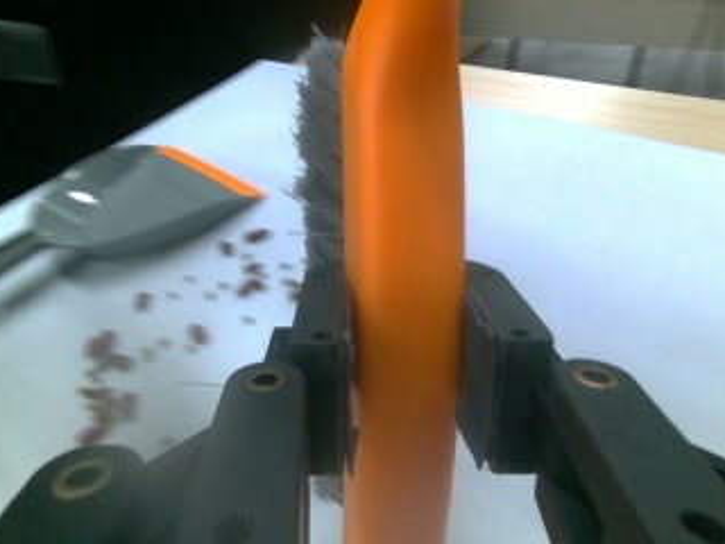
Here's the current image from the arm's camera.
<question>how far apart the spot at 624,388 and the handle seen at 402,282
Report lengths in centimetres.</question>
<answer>It's about 3.8 centimetres.</answer>
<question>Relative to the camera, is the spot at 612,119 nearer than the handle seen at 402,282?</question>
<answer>nope</answer>
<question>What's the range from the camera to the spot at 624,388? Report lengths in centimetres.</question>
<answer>Somewhere near 6.7 centimetres.</answer>
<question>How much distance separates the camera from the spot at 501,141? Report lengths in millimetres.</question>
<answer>Somewhere near 376 millimetres.</answer>
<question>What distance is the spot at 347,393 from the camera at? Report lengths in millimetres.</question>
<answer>It's 77 millimetres away.</answer>
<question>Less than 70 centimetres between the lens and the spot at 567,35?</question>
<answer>nope</answer>
